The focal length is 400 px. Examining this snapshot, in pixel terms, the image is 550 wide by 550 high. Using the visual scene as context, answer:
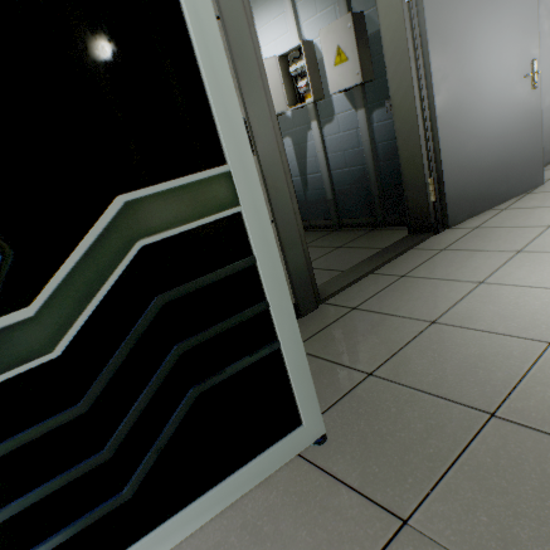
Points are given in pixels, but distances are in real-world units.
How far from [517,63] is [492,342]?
9.21ft

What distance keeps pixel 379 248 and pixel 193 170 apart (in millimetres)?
2521

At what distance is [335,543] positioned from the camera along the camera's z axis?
1.01m

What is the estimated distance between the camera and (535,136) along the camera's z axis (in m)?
3.62

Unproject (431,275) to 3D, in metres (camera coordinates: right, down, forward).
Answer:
(0.98, 0.01, 2.53)

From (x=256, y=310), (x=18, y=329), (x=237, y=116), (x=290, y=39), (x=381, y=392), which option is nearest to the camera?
(x=18, y=329)

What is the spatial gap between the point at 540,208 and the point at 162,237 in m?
3.28

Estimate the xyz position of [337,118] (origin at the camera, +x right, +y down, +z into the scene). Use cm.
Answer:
(60, -147, 392)

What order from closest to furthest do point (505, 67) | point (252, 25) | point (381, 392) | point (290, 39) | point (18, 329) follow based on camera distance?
point (18, 329)
point (381, 392)
point (252, 25)
point (505, 67)
point (290, 39)

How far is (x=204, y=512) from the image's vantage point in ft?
3.80

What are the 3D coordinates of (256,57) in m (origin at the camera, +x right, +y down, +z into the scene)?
(-0.10, -1.09, 2.10)

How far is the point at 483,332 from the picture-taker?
1.77 meters

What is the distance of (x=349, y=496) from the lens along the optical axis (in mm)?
1139

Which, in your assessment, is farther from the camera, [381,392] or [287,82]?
[287,82]

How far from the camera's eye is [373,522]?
3.42 ft

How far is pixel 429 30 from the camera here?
2.86 meters

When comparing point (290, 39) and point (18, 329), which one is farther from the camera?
point (290, 39)

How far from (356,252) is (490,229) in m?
1.00

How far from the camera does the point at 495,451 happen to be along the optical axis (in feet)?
3.81

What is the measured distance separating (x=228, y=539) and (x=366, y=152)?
3.39m

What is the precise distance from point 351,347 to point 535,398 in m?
0.79

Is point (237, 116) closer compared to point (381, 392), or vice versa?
point (237, 116)

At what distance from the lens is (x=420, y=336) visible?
6.14ft
